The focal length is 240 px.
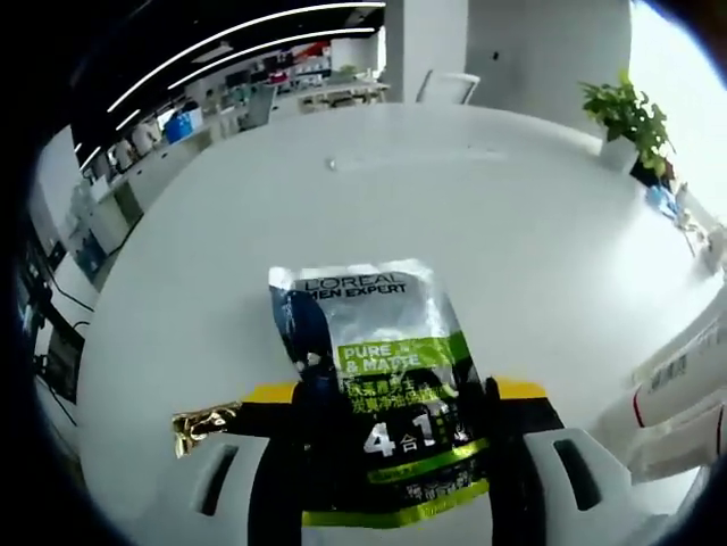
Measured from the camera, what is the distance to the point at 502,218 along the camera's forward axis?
217 millimetres

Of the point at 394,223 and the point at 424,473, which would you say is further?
the point at 394,223

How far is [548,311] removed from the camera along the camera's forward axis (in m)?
0.147

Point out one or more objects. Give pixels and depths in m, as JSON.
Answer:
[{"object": "white round table", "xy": [477, 205], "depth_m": 0.232}, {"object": "crumpled gold wrapper", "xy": [202, 421], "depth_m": 0.097}]

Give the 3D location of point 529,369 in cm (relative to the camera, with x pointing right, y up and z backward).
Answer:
(8.8, -5.5, -12.1)

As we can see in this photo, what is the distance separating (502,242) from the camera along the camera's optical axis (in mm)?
194

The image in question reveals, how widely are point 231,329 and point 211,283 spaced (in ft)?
0.199

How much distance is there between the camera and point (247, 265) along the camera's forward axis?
185 millimetres

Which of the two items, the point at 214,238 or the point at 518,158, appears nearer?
the point at 214,238

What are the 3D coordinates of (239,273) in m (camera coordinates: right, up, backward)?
(-0.127, 0.005, -0.179)

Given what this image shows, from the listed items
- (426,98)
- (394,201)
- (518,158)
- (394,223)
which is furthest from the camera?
(426,98)

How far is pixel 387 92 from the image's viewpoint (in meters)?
2.089

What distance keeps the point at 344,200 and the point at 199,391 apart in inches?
8.67

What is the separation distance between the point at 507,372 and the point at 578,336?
71 mm

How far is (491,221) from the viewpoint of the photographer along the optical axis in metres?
0.215

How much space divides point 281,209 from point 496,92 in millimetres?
2975

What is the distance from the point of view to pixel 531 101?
162.5 cm

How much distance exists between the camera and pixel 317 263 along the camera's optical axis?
18.3 centimetres
